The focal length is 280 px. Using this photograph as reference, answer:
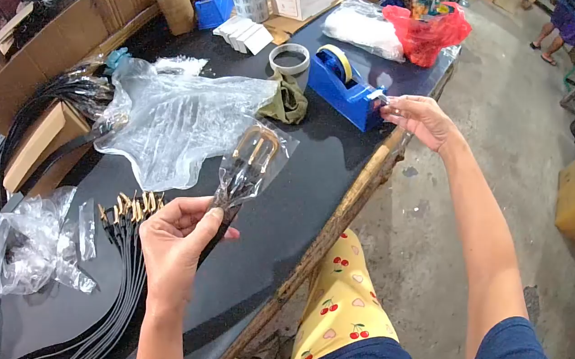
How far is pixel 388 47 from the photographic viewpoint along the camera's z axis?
53.4 centimetres

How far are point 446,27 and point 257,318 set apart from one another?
0.63 metres

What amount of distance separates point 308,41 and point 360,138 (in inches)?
11.64

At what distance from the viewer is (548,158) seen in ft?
4.04

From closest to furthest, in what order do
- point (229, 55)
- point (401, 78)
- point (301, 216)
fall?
point (301, 216)
point (401, 78)
point (229, 55)

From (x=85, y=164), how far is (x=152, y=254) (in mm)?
421

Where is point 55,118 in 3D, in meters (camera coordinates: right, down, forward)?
(-0.483, -0.142, 0.420)

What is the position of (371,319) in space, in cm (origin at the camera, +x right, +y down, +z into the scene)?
(14.6, 23.9, 42.0)

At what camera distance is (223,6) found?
2.128 feet

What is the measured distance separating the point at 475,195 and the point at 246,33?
556mm

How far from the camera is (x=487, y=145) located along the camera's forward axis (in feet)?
4.04

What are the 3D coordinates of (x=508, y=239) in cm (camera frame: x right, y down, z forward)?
(29.3, 7.2, 27.6)

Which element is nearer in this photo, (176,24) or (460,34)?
(460,34)

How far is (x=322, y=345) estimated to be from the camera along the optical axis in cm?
40.3

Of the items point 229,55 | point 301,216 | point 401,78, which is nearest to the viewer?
point 301,216

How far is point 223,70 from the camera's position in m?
0.62

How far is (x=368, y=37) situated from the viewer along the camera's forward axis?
0.56 meters

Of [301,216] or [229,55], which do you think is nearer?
[301,216]

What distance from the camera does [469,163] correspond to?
342mm

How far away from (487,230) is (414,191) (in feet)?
3.18

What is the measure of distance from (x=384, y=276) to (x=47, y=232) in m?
1.16

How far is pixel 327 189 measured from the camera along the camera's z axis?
43.4cm
